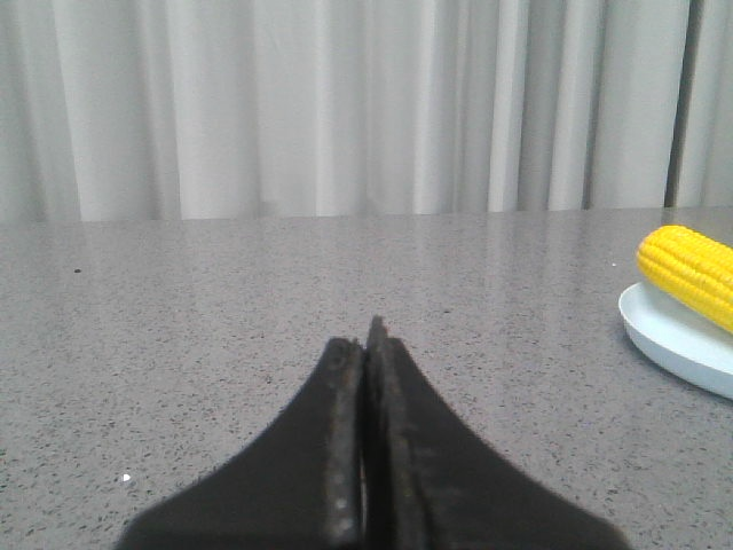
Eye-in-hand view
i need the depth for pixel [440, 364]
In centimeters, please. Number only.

35.5

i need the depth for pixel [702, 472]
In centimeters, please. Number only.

25.6

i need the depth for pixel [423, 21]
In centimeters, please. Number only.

70.0

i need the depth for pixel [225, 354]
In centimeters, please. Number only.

37.3

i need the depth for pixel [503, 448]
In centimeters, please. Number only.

27.4

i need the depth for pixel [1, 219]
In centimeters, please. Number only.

74.1

